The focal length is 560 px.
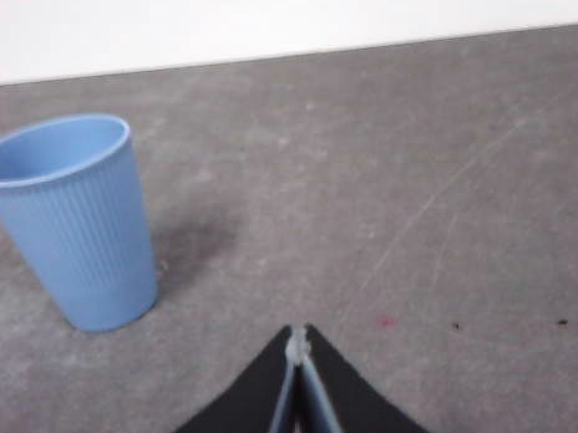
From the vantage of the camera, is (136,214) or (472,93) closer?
(136,214)

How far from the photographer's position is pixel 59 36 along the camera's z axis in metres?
0.771

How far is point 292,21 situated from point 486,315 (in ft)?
1.737

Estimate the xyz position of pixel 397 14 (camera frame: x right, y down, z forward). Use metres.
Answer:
(0.134, -0.249, 0.697)

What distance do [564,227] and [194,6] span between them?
0.550 m

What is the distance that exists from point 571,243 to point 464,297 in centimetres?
8.0

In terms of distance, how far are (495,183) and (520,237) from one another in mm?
67

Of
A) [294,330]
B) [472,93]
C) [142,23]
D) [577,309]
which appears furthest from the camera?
[142,23]

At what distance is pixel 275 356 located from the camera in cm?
10.9

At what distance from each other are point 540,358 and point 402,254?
0.107m

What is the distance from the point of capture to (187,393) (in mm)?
280

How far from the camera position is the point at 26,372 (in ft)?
1.019

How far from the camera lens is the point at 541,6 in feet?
2.193

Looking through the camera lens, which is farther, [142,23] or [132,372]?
[142,23]

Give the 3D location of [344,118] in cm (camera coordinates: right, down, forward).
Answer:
(5.4, -9.5, 54.4)

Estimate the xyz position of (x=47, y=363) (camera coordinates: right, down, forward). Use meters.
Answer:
(-0.134, 0.082, 0.314)

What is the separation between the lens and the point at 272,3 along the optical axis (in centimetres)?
71.1

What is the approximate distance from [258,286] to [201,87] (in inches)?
15.97

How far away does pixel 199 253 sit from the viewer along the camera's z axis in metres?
0.386

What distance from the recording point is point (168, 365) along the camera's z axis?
30.0 centimetres

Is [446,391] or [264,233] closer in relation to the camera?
[446,391]

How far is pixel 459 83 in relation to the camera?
574 millimetres

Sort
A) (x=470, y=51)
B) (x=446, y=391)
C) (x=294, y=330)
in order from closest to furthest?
(x=294, y=330) < (x=446, y=391) < (x=470, y=51)
